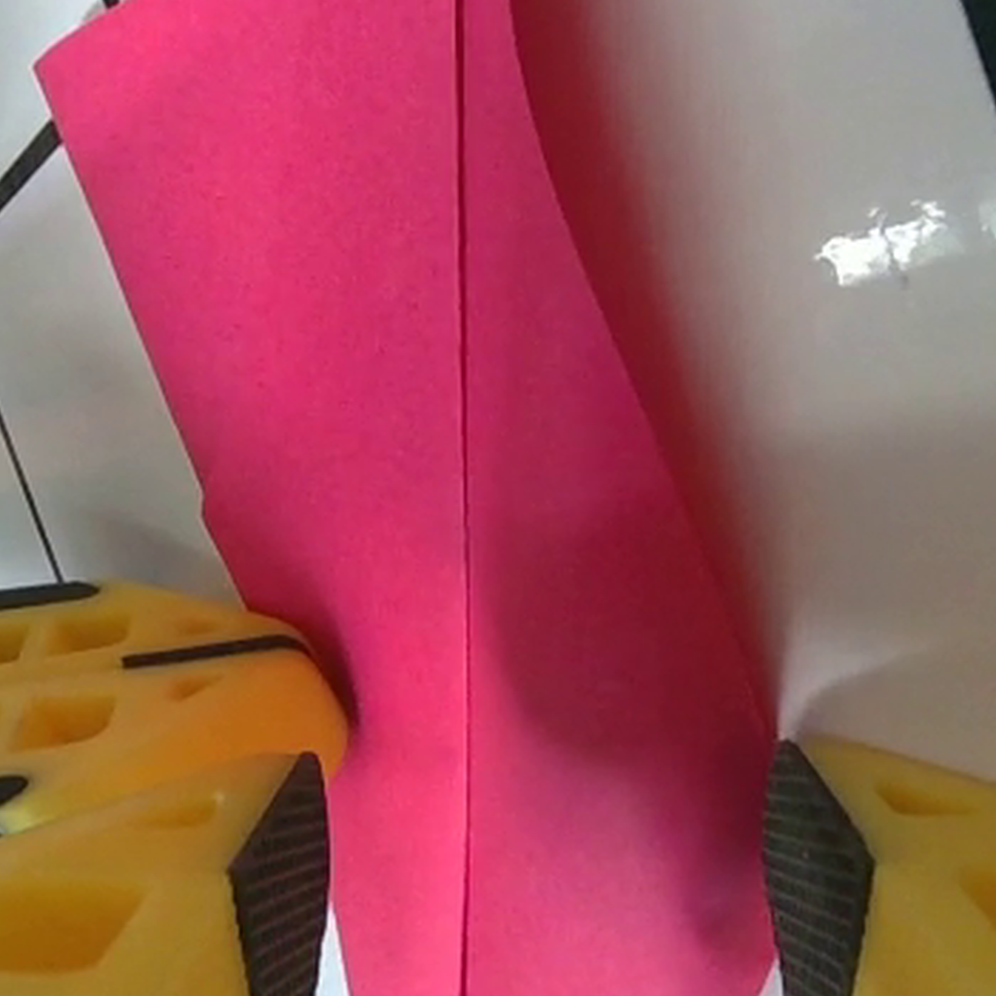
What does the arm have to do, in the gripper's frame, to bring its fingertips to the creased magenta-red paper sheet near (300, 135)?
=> Left 1.0 inches / up 1.8 inches / forward 1.8 inches.
